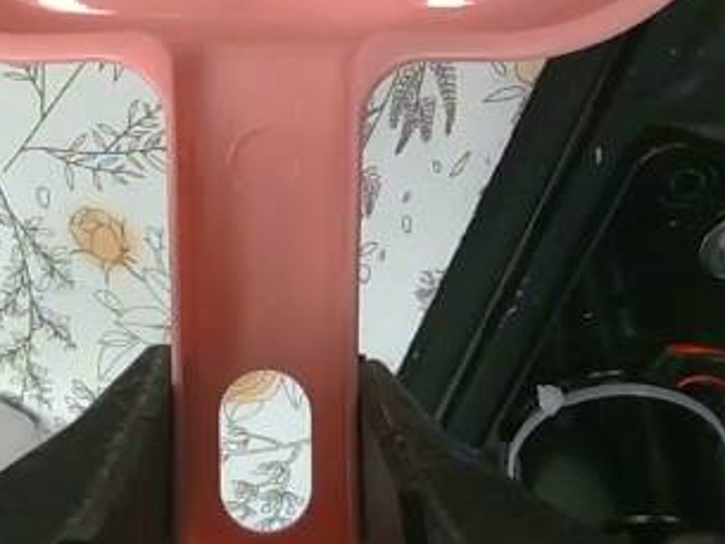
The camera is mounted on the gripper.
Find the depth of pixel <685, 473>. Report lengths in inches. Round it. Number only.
10
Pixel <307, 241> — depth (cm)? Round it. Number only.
13
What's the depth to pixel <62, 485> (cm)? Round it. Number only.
9
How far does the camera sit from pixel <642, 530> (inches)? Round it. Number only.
9
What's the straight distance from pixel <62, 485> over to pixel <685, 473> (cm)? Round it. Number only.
20
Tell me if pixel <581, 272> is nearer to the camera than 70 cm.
Yes
